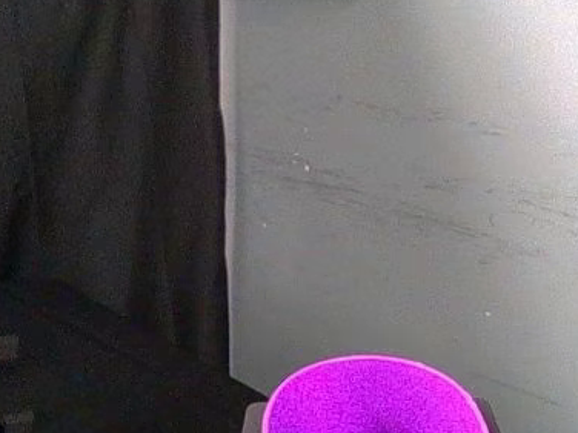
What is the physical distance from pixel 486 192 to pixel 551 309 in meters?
0.16

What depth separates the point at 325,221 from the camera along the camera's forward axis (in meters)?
0.93

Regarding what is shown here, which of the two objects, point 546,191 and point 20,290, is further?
point 20,290

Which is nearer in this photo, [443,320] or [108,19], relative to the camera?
[443,320]

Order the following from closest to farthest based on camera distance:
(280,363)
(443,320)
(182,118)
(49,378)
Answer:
1. (49,378)
2. (443,320)
3. (182,118)
4. (280,363)

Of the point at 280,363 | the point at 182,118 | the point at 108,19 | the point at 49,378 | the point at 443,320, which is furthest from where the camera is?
the point at 280,363

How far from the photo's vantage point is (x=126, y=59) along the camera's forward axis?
0.93 meters

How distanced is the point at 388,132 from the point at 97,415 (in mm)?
500

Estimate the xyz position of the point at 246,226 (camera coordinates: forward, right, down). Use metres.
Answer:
(1.051, -0.071, 0.017)

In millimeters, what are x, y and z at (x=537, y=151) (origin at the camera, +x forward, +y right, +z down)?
(694, 293, -77)

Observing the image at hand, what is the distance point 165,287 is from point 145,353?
1.044ft

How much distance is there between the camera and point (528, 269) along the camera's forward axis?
72.9cm

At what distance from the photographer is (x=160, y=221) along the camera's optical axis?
100.7cm

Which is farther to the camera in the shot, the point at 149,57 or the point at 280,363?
the point at 280,363

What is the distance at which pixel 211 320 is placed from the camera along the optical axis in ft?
3.48

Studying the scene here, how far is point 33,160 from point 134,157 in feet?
0.48

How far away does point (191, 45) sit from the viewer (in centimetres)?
97.3

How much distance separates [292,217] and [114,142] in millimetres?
300

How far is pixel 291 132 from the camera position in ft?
3.10

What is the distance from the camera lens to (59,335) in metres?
0.76

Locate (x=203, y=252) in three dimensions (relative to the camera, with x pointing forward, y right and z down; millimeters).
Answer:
(1023, -141, 60)

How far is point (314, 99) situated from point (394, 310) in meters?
0.34

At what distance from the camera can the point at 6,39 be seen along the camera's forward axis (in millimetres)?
839
